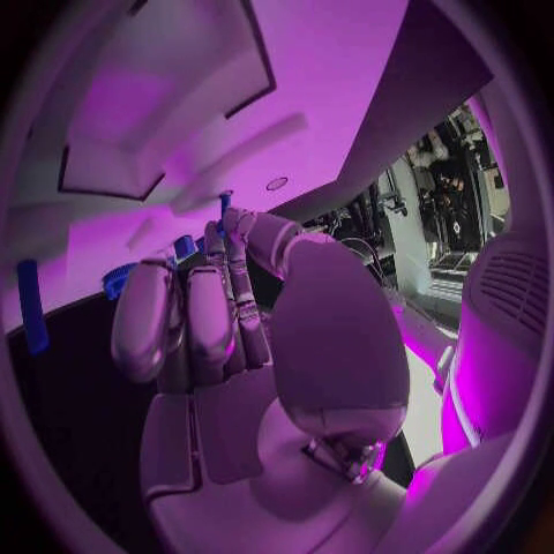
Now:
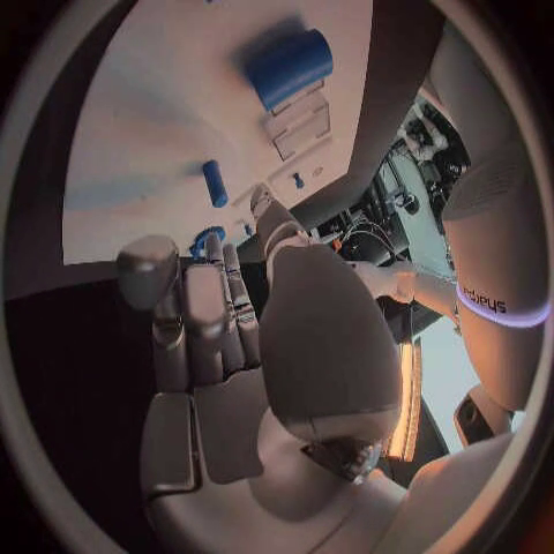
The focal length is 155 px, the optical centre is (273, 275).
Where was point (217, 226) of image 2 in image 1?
[127, 261]
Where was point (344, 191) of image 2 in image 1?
[330, 196]
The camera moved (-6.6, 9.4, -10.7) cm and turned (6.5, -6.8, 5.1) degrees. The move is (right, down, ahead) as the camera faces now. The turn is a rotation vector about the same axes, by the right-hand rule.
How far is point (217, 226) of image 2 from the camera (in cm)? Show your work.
Same point in image 1: (127, 261)
Lens distortion: too large to triangulate
Depth by eye ≈ 27.8 cm
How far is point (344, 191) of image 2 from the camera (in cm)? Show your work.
Same point in image 1: (330, 196)
Lens distortion: too large to triangulate
Depth by eye ≈ 44.4 cm
